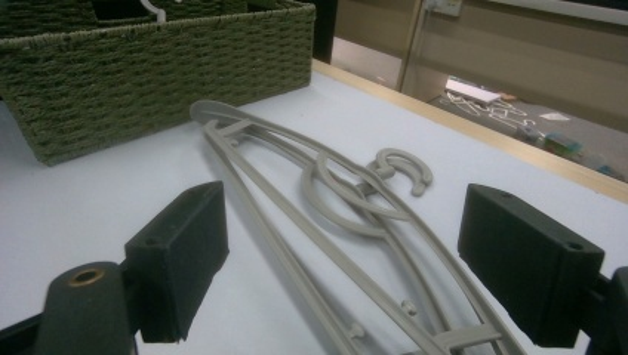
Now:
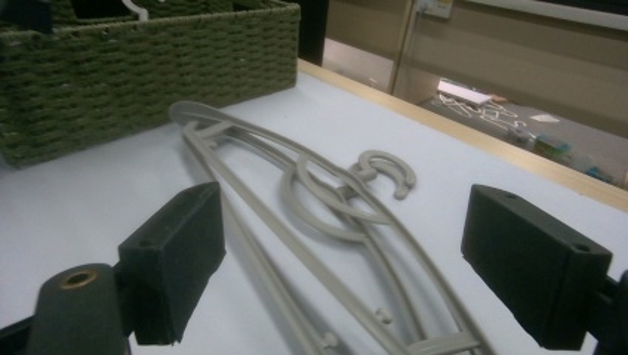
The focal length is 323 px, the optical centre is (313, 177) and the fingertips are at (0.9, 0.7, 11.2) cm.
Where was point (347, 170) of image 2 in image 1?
[365, 168]
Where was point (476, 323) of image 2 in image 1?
[497, 315]
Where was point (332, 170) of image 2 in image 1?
[350, 168]
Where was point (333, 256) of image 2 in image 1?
[355, 251]
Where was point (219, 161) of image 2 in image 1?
[242, 159]
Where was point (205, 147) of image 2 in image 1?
[227, 144]
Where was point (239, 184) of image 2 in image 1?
[261, 180]
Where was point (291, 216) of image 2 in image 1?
[312, 212]
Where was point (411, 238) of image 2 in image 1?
[430, 234]
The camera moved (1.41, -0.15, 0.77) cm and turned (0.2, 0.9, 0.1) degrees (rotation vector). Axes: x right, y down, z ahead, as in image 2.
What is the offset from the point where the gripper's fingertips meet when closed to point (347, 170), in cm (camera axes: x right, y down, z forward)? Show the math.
Match in image 1: (365, 168)
Lens distortion: small
Without the rotation = (365, 168) rotated by (-0.2, -0.9, -0.1) degrees = (360, 169)
Parallax in x = 360 - 347 = 13 px
Pixels from centre = 360 - 313 = 47 px
Depth = (focal length * move right - pixels from centre * move ahead) / parallax = (323 * 1.41 - 47 * 0.77) / 13 = (455.43 - 36.19) / 13 = 419.24 / 13 = 32.2 cm
Right of the camera = (x - centre x) * depth / focal length = (347 - 313) * 32.2 / 323 = 3.4 cm
Down from the camera = (y - centre y) * depth / focal length = (170 - 177) * 32.2 / 323 = -0.7 cm
Offset = (right, down, depth) - fingertips = (3.4, -0.7, 32.2) - (0.9, 0.7, 11.2) = (2.5, -1.4, 21.0) cm
Between the fingers? no
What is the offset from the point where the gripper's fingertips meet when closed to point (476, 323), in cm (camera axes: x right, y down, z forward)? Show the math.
Match in image 1: (497, 315)
Lens distortion: small
Without the rotation = (497, 315) rotated by (-0.2, -0.9, -0.1) degrees = (491, 315)
Parallax in x = 491 - 476 = 15 px
Pixels from centre = 491 - 313 = 178 px
Depth = (focal length * move right - pixels from centre * move ahead) / parallax = (323 * 1.41 - 178 * 0.77) / 15 = (455.43 - 137.06) / 15 = 318.37 / 15 = 21.2 cm
Right of the camera ≈ 10.8 cm
Down from the camera ≈ 9.7 cm
Offset = (right, down, depth) - fingertips = (10.8, 9.7, 21.2) - (0.9, 0.7, 11.2) = (9.9, 9.0, 10.0) cm
Between the fingers? no
